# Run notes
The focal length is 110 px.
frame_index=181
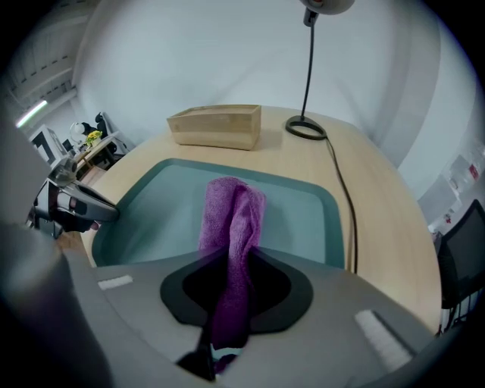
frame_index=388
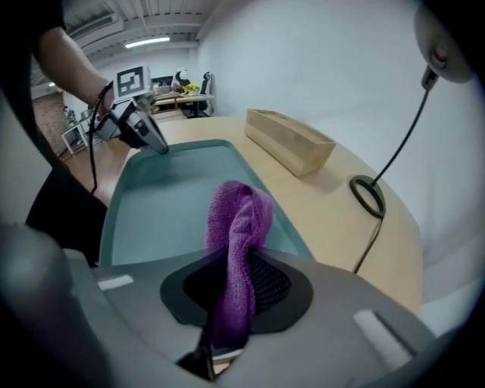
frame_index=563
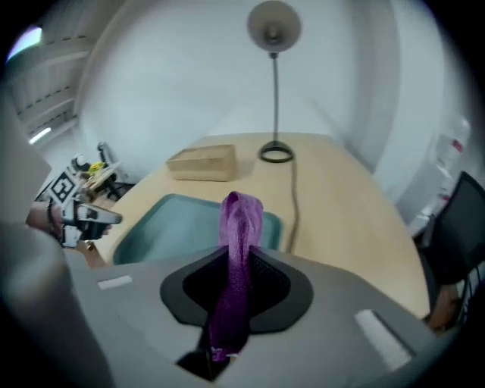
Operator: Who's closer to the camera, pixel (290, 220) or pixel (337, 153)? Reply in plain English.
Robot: That would be pixel (290, 220).
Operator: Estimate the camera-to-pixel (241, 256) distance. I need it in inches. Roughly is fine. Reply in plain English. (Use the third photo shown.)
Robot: I'd estimate 3 inches.
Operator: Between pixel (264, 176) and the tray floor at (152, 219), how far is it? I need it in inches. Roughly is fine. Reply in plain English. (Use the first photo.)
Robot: ~7 inches
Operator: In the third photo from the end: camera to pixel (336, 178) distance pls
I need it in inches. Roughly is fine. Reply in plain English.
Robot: About 7 inches.
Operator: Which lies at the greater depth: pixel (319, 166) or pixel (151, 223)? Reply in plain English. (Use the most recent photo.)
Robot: Looks like pixel (319, 166).
